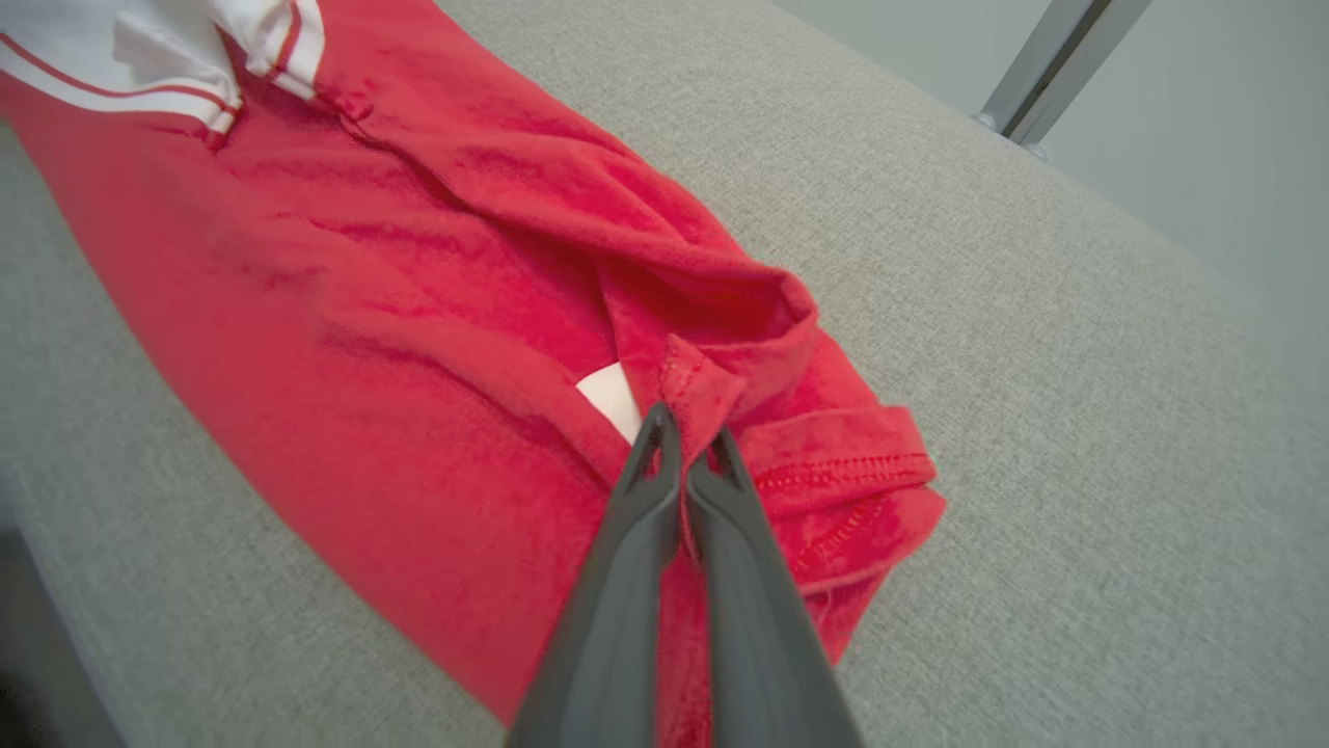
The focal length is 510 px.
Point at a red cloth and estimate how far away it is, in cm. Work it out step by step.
Position in the image: (385, 268)
Opposite edges: (284, 519), (616, 141)
Size in the image = √((616 − 284)² + (519 − 141)²) = 503 px
Actual size ≈ 15.6 cm
Depth = focal length × actual size / size in the image = 510 × 15.6 / 503 = 15.8 cm
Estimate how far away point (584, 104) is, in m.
0.23
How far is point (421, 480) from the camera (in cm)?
13.7
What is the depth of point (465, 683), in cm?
12.0
